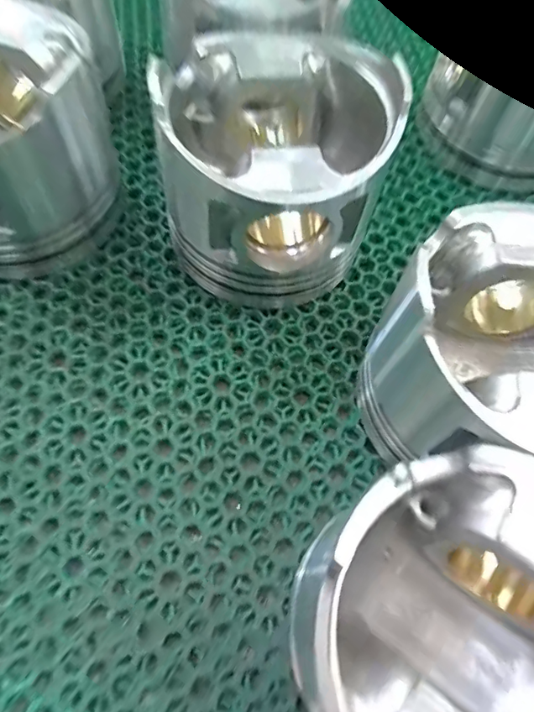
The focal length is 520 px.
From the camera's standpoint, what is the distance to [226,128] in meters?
0.267

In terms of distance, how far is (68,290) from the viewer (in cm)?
28.5

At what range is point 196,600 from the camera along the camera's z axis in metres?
0.226

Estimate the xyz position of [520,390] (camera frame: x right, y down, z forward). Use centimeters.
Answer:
(9.0, 1.2, 18.5)

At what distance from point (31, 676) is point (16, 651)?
0.45 inches

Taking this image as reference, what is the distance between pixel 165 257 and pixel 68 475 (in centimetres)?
13.0

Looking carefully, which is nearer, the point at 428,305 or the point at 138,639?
the point at 428,305

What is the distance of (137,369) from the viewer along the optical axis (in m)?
0.268

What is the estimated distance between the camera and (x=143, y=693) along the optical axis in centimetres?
21.0

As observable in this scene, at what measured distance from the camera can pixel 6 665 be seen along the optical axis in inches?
8.27

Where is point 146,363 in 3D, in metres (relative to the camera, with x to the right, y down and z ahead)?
(-0.063, 0.004, 0.269)

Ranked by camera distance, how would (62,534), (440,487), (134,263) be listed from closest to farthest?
(440,487), (62,534), (134,263)

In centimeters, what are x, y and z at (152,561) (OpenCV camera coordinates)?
(-5.1, 9.1, 23.1)

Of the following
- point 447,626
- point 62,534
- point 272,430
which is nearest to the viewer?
point 447,626

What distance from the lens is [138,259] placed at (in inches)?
11.68

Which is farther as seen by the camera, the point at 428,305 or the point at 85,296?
the point at 85,296

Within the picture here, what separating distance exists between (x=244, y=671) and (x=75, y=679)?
6.8 cm

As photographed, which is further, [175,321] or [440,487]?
[175,321]

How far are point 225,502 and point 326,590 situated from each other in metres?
0.104

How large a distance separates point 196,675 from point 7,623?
0.081 metres

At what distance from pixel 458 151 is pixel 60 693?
0.373 meters

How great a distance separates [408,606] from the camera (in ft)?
0.654

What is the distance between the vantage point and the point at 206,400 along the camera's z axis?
263 millimetres
